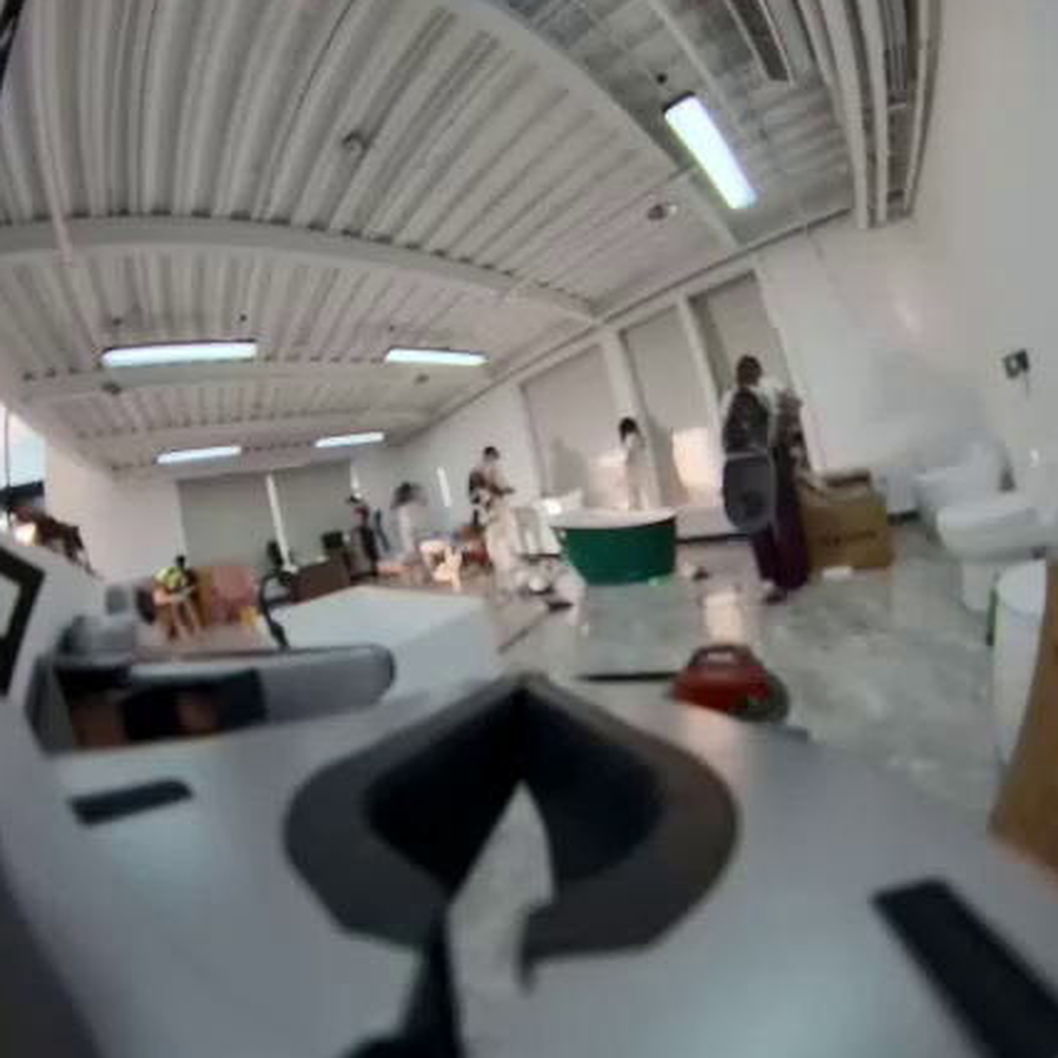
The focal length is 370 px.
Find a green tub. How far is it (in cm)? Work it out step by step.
Pixel: (617, 547)
Edge pixels: (562, 547), (674, 547)
Size in the image = 674 - 562 = 112 px
True size: about 93.4 cm
Depth = focal length * true size / size in the image = 370 * 93.4 / 112 = 308.6 cm
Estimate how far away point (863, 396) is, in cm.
238.3
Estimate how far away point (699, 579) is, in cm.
263.5
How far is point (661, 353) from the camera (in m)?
3.810
